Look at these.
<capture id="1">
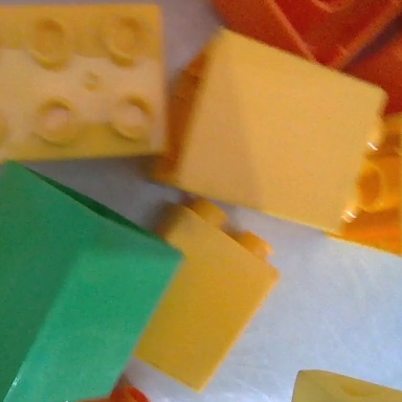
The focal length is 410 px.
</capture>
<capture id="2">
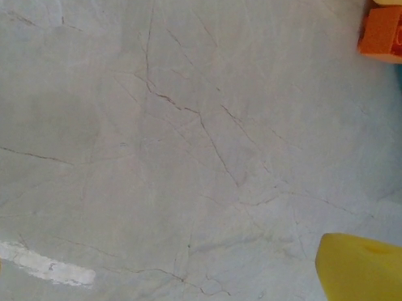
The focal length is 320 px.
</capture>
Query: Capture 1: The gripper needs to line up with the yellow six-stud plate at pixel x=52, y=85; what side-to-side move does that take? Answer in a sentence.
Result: Lining my fingers up with the yellow six-stud plate at pixel x=52, y=85 takes a sideways move of 0.020 m to the left.
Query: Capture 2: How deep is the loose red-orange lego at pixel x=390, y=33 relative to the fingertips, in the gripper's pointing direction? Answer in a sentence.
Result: Along the gripper's pointing direction, the loose red-orange lego at pixel x=390, y=33 lies ahead of the fingertips by 0.153 m.
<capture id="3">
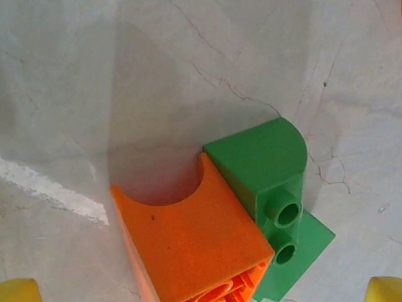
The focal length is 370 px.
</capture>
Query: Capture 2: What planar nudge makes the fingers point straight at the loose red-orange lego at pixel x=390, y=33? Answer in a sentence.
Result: For the TCP to aim directly at the loose red-orange lego at pixel x=390, y=33, the required in-plane correction is 0.160 m to the right and 0.038 m up.
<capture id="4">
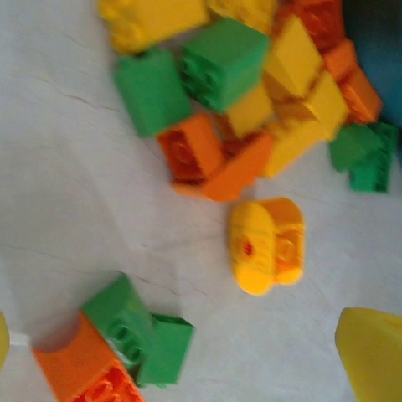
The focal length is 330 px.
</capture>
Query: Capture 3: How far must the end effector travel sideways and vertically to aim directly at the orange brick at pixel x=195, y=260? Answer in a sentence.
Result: Along its own axes, the gripper should go toward the orange brick at pixel x=195, y=260 by 0.002 m to the left and 0.010 m up.
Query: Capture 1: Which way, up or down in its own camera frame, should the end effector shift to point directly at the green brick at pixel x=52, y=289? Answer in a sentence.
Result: To point straight at the green brick at pixel x=52, y=289, the robot's hand shifts in its camera picture up.
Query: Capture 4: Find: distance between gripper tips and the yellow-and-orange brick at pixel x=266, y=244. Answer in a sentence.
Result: The yellow-and-orange brick at pixel x=266, y=244 sits 0.128 m from the gripper's fingertips.
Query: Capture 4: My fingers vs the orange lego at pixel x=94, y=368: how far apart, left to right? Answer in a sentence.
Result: Compared with the fingertips, the orange lego at pixel x=94, y=368 sits off to the side by 0.036 m to the left.
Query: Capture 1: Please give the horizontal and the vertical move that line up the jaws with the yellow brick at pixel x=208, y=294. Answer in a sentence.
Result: The planar move that aligns the end effector with the yellow brick at pixel x=208, y=294 is 0.015 m to the right and 0.015 m up.
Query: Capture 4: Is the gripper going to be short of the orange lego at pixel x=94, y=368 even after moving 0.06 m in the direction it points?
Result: nope
